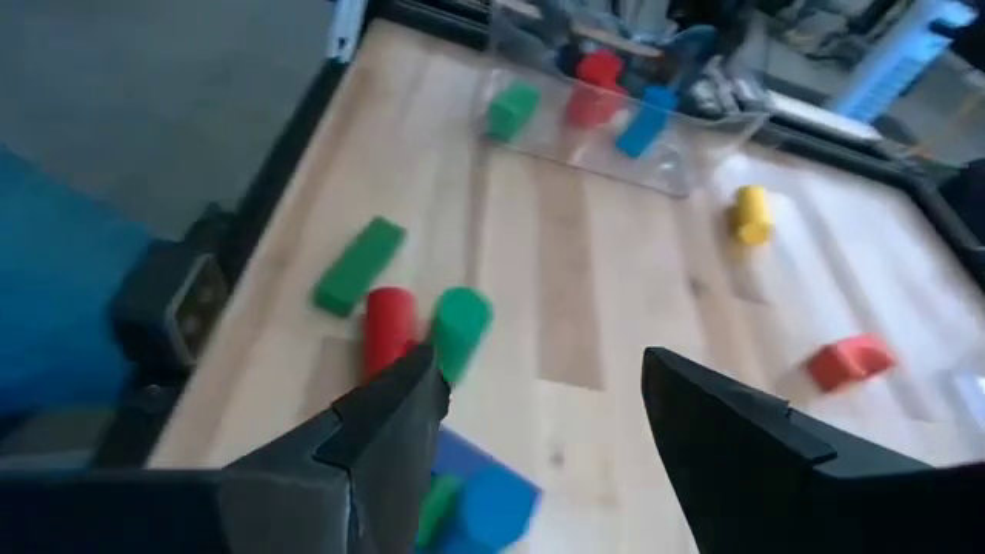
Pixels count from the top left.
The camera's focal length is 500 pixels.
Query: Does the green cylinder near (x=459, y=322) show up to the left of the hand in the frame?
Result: yep
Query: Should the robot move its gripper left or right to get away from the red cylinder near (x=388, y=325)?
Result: right
